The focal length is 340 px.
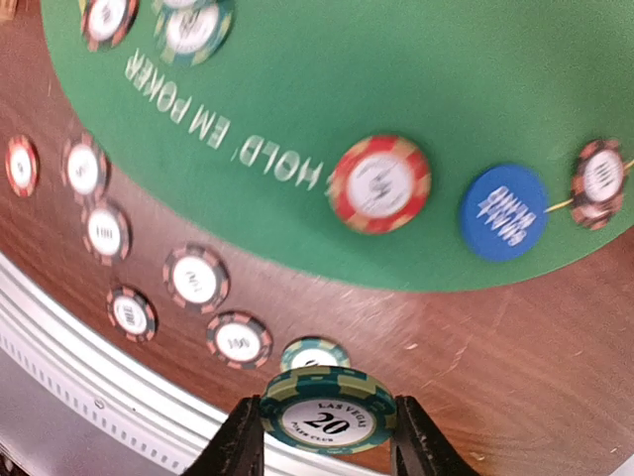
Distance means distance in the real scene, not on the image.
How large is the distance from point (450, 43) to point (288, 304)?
15.5 centimetres

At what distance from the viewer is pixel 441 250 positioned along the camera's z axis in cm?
16.0

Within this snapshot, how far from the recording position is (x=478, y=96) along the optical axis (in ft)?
0.444

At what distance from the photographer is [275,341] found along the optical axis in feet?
0.614

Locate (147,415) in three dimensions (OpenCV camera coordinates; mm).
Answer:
(-142, 146, 221)

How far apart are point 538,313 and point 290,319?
0.148m

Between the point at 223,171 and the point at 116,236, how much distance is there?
8.1 cm

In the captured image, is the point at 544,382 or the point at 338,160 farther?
the point at 544,382

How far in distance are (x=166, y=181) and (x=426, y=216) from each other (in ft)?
0.430

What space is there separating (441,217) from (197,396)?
7.79 inches

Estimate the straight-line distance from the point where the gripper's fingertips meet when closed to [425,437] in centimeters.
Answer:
3.5

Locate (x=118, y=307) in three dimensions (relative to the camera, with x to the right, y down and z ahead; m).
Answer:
(-0.132, 0.047, 0.188)

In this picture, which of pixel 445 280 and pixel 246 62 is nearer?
pixel 246 62

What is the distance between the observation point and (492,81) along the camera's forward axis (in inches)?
5.21

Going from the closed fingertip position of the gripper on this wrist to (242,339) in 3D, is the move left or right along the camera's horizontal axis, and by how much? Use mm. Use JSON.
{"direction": "left", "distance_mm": 48}

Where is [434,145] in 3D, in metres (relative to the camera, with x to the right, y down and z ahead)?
(0.051, -0.041, 0.145)

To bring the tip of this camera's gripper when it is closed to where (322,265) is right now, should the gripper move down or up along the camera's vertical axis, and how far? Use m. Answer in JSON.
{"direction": "up", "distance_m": 0.040}

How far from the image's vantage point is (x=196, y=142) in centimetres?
15.2

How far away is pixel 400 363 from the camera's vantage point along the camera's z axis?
18.6 cm

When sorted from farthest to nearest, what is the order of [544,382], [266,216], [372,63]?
1. [544,382]
2. [266,216]
3. [372,63]

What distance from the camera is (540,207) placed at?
0.144m

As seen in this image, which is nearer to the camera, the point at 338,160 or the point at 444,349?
the point at 338,160

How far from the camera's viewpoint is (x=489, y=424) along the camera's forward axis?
0.659ft

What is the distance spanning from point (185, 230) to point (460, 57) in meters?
0.162

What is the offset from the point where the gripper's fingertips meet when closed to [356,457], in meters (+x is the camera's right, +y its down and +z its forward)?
(0.024, 0.116, 0.127)

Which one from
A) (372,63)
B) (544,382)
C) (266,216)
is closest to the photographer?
(372,63)

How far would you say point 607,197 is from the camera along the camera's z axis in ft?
0.446
